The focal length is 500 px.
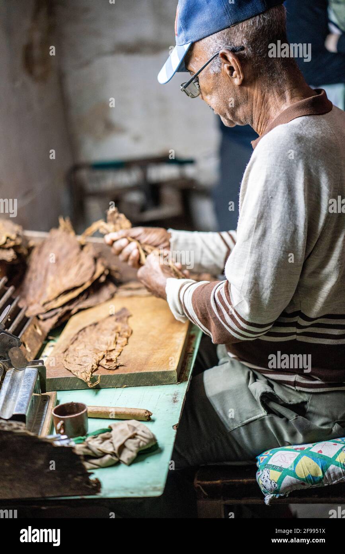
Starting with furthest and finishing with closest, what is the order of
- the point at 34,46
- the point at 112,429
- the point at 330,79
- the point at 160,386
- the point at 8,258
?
the point at 34,46 > the point at 330,79 > the point at 8,258 > the point at 160,386 > the point at 112,429

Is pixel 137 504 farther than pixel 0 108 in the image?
No

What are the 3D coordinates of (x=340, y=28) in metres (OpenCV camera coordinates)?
(0.90, -1.33, 2.69)

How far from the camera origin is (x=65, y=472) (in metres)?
1.33

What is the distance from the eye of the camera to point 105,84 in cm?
514

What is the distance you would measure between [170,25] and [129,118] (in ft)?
3.23

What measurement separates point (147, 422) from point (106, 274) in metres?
1.03

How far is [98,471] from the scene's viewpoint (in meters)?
1.34

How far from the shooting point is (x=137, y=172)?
18.1 ft

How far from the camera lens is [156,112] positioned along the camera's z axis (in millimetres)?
5293

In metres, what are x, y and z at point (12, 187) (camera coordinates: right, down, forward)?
(-0.99, -0.56, 3.10)

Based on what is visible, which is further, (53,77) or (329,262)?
(53,77)

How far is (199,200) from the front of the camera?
5.66 metres

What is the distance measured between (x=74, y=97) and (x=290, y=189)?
14.0ft

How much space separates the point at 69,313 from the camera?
7.15 feet

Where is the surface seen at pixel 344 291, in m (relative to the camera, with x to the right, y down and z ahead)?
(0.52, 0.04, 1.53)

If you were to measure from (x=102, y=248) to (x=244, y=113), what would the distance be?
1.14 meters

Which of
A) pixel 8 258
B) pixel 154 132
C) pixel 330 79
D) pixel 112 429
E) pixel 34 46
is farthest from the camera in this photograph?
pixel 154 132

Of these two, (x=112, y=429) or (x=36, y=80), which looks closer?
(x=112, y=429)

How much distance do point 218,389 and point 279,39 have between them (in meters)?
1.14

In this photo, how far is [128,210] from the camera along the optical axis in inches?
217

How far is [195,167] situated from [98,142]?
1087 mm

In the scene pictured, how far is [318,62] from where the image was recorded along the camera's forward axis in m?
2.71
